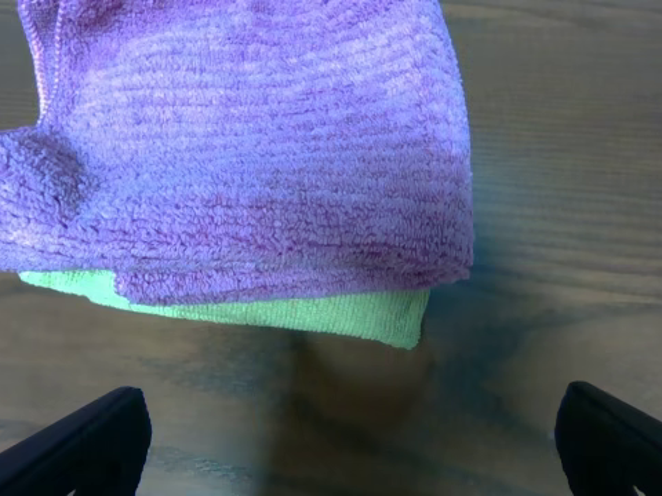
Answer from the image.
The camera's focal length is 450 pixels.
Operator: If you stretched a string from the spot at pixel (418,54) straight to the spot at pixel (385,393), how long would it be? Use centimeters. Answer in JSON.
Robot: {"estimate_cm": 13.6}
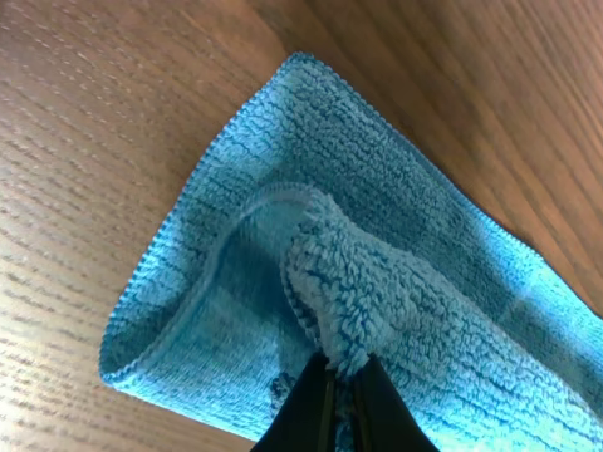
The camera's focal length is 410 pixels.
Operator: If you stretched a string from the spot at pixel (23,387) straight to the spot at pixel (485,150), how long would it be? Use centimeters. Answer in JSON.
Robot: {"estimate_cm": 18.4}
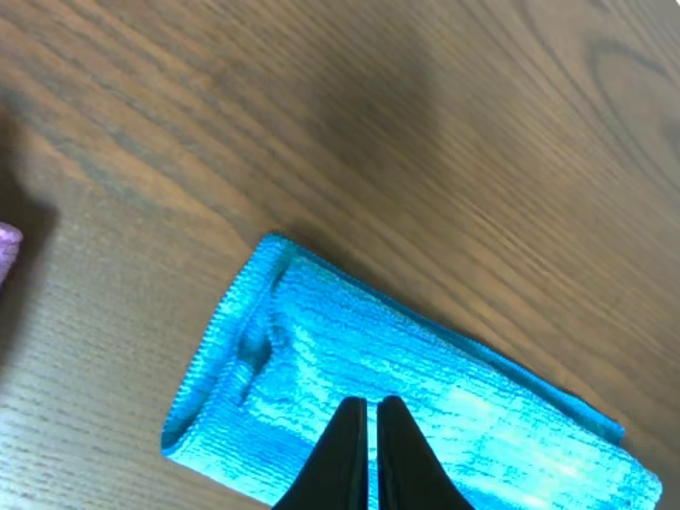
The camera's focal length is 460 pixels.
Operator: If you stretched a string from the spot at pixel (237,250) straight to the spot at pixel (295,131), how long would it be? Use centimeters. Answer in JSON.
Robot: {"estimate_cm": 6.6}
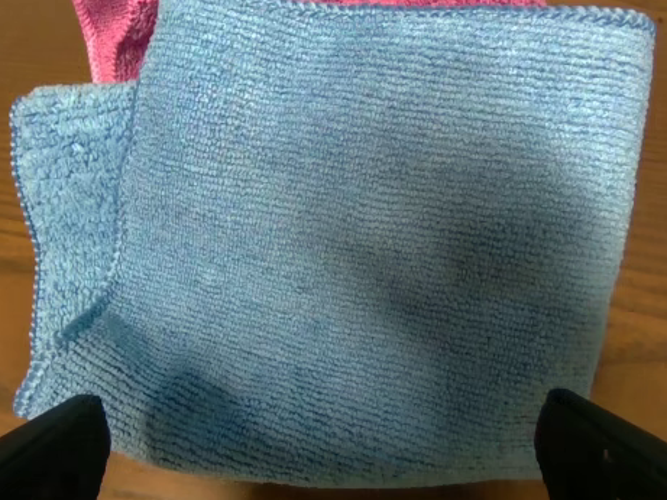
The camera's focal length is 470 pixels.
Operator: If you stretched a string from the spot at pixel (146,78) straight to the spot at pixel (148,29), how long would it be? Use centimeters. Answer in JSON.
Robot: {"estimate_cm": 5.4}
